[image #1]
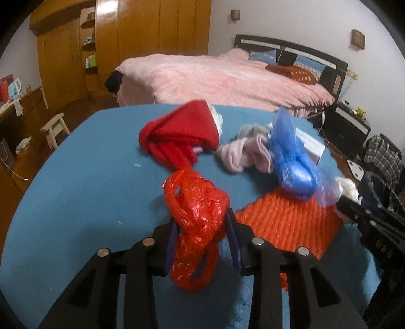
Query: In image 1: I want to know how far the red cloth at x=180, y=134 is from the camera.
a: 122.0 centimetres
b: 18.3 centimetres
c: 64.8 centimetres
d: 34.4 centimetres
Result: b
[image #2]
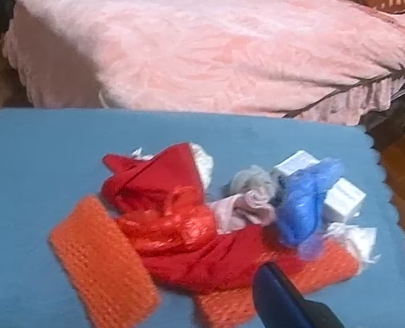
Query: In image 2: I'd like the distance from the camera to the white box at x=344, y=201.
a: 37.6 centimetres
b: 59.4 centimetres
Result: a
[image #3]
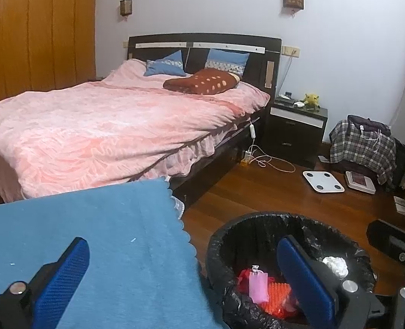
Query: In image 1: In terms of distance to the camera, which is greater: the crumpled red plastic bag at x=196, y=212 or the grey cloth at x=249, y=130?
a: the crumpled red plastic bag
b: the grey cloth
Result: b
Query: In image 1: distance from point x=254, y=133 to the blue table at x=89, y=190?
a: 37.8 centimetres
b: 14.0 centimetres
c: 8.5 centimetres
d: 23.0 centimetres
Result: d
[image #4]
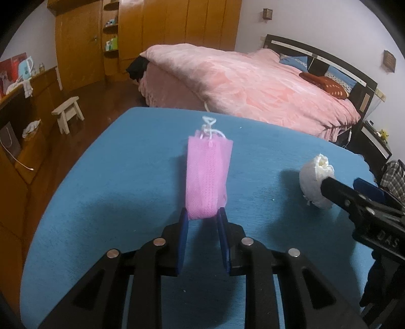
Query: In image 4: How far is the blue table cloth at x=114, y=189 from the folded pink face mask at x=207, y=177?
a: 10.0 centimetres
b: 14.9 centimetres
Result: a
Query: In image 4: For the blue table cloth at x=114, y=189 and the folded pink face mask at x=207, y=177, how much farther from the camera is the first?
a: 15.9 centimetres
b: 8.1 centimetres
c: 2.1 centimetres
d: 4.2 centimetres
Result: c
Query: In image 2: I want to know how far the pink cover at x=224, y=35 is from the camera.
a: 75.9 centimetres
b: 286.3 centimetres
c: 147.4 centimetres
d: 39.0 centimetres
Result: a
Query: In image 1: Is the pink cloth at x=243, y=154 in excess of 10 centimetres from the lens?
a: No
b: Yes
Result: b
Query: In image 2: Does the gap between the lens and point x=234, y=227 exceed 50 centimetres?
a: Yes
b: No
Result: b
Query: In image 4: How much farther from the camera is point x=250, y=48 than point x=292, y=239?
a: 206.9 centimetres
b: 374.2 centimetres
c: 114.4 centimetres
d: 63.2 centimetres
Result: a
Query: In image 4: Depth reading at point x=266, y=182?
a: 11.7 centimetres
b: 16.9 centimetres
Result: b
